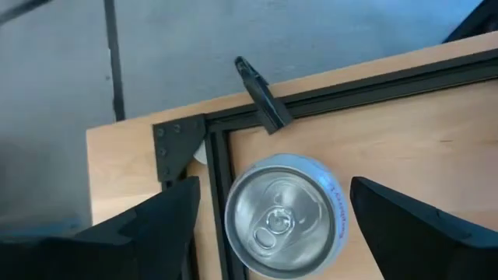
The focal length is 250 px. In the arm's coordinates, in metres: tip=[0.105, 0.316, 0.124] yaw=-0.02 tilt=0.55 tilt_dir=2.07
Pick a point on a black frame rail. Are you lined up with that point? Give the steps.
Black frame rail: pixel (464, 70)
Going straight down, the gripper lands at: (279, 185)
Gap right in the picture ≈ 0.126 m
Gap up in the picture ≈ 0.084 m
Picture right, in the arm's axes = (cos(yaw), sin(yaw)) = (cos(-0.02), sin(-0.02)) = (1.000, -0.020)
Picture up, in the arm's axes = (-sin(yaw), cos(yaw)) = (0.020, 1.000)
Move = gap right × picture right + gap up × picture up = 0.126 × (1.000, -0.020) + 0.084 × (0.020, 1.000) = (0.128, 0.081) m
Target = tip + move = (0.105, 0.316) + (0.128, 0.081) = (0.233, 0.397) m
Length of the move = √(0.128² + 0.081²) = 0.151 m
Lined up (within 0.02 m)? 0.151 ≥ 0.02, so no
